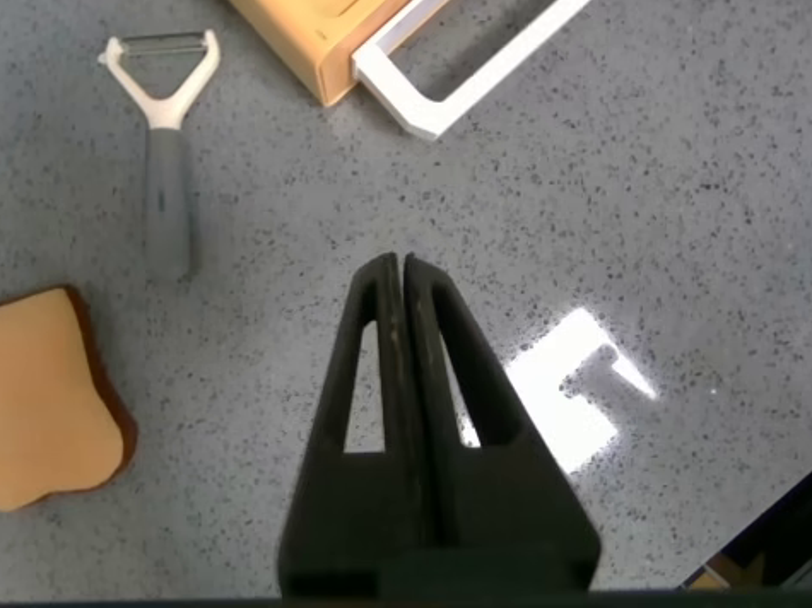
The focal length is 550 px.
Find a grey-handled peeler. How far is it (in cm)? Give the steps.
Location: (164, 147)
Opposite edges: (157, 34), (171, 279)
Span in pixels = sqrt((171 - 157)^2 + (279 - 34)^2) = 245 px
Real span ≈ 14.2 cm
Distance = focal length * real span / span in pixels = 550 * 14.2 / 245 = 31.9 cm
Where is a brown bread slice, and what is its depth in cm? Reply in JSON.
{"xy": [29, 420], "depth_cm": 30.9}
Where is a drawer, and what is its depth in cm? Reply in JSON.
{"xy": [313, 36], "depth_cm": 24.3}
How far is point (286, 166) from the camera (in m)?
0.32
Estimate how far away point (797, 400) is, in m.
0.33
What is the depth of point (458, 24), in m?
0.32
